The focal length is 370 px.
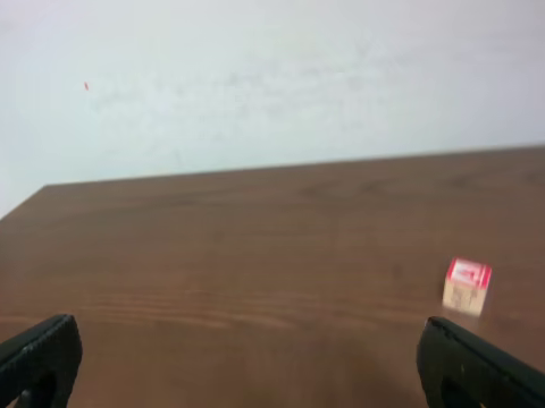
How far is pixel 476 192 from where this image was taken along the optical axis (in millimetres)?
490

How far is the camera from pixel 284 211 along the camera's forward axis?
505 millimetres

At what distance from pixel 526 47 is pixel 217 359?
59.1 centimetres

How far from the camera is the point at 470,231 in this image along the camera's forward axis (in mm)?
421

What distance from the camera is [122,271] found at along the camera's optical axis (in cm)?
42.9

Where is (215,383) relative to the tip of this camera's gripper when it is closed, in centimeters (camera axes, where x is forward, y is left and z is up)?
(19.4, 3.8, -10.9)

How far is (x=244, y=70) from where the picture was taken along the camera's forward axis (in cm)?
60.3

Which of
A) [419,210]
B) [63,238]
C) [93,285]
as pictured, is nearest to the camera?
[93,285]

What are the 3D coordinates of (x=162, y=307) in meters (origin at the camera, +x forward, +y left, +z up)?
(0.369, 0.113, -0.106)

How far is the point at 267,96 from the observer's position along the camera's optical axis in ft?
2.03

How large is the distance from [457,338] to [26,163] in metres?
0.86

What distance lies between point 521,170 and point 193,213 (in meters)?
0.46

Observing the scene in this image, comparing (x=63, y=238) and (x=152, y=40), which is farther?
(x=152, y=40)

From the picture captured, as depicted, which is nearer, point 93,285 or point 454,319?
point 454,319

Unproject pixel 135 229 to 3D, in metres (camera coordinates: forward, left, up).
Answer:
(0.510, 0.195, -0.036)

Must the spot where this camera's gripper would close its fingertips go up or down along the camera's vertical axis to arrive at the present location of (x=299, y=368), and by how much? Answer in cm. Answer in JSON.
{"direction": "down", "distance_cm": 9.7}

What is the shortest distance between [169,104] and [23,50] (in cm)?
27.9

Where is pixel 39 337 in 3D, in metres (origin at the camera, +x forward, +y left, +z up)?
(0.075, 0.050, -0.029)

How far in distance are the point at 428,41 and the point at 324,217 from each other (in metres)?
0.31

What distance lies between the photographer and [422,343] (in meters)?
0.10

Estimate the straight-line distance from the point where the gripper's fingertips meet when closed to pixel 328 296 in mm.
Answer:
277

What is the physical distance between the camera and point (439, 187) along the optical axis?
51.0 centimetres

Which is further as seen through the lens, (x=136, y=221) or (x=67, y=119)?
(x=67, y=119)

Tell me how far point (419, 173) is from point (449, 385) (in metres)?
0.51

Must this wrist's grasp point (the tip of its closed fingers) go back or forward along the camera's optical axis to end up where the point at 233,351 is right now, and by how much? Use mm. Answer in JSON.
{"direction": "forward", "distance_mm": 219}

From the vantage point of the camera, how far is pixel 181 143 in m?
0.67

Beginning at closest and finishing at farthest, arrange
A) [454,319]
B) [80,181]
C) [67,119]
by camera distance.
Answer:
[454,319]
[67,119]
[80,181]
